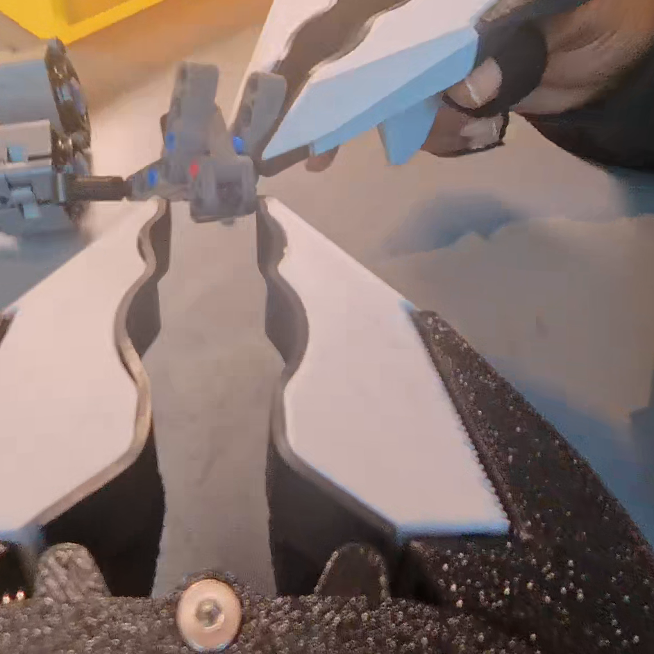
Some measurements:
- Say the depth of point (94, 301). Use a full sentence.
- The range from the camera to point (94, 301) is 3.6 inches.
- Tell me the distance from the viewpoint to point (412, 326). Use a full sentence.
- By my estimate, point (412, 326) is 3.9 inches from the camera.
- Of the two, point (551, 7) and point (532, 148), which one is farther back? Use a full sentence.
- In this photo, of point (551, 7) and point (532, 148), the more distant one is point (532, 148).
